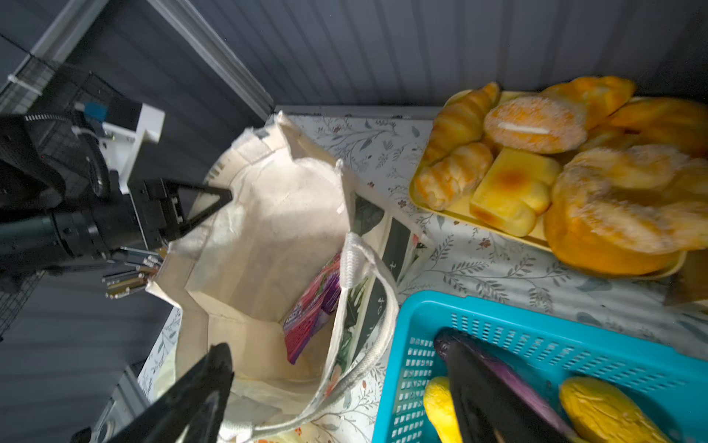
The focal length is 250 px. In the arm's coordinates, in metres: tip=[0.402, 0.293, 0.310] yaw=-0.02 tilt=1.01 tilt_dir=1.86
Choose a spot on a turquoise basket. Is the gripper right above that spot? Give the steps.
Turquoise basket: pixel (551, 349)
Where the gripper would land: (434, 352)
Offset right in the picture ~ 0.114 m
Offset up in the picture ~ 0.002 m
Picture right, in the arm's axes = (cos(yaw), sin(yaw)) = (cos(-0.02), sin(-0.02)) = (1.000, -0.020)
Picture up, in the arm's axes = (-sin(yaw), cos(yaw)) = (0.020, 1.000)
Move = offset right * picture right + offset up * picture up = 0.114 * (1.000, -0.020) + 0.002 * (0.020, 1.000) = (0.114, 0.000) m
Target = tip + move = (0.402, 0.293) + (0.114, 0.000) = (0.516, 0.293) m
Distance to move = sqrt(0.114**2 + 0.000**2) = 0.114 m
Lined up (within 0.02 m)? 0.114 >= 0.02, so no
